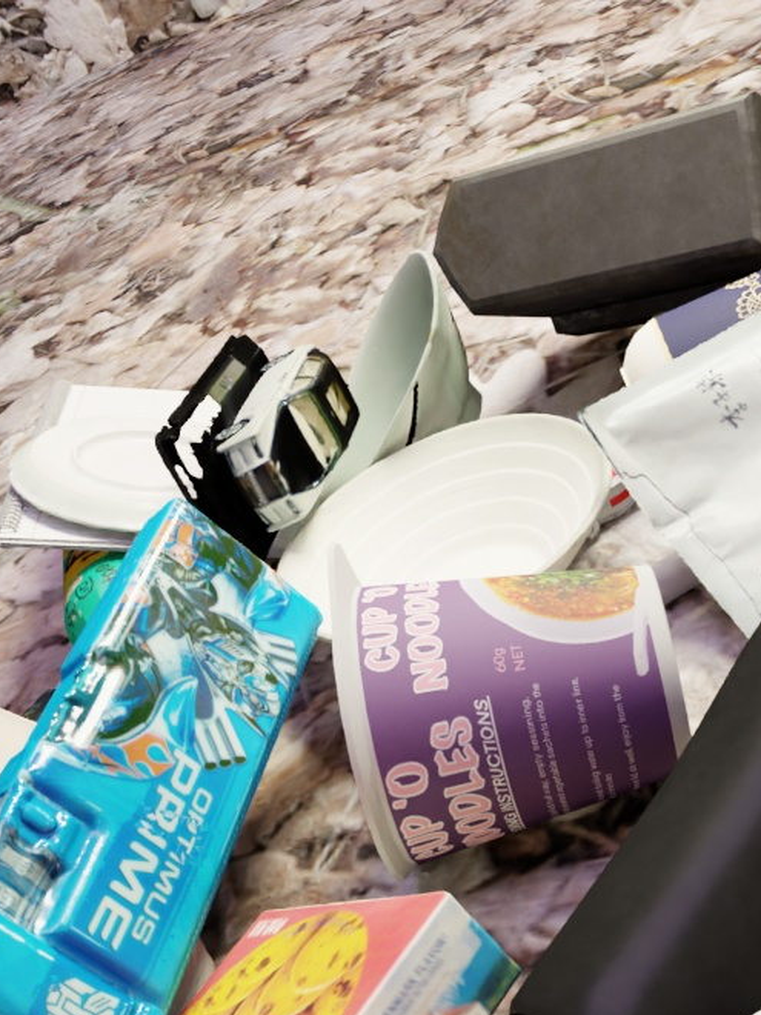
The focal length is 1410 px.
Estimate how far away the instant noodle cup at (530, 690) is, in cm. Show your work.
Opposite edges: (339, 708), (686, 708)
Physical size ≈ 13.8 cm
Size in the image = 686 − 339 = 347 px
Depth = focal length × physical size ÷ size in the image = 1410 × 13.8 ÷ 347 = 56.1 cm
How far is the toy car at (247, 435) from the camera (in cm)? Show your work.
Opposite edges: (328, 354), (204, 515)
Physical size ≈ 11.2 cm
Size in the image = √((328 − 204)² + (515 − 354)²) = 203 px
Depth = focal length × physical size ÷ size in the image = 1410 × 11.2 ÷ 203 = 77.8 cm
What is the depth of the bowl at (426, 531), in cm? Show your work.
Opposite edges: (278, 565), (611, 468)
Physical size ≈ 17.2 cm
Size in the image = √((611 − 278)² + (565 − 468)²) = 347 px
Depth = focal length × physical size ÷ size in the image = 1410 × 17.2 ÷ 347 = 69.9 cm
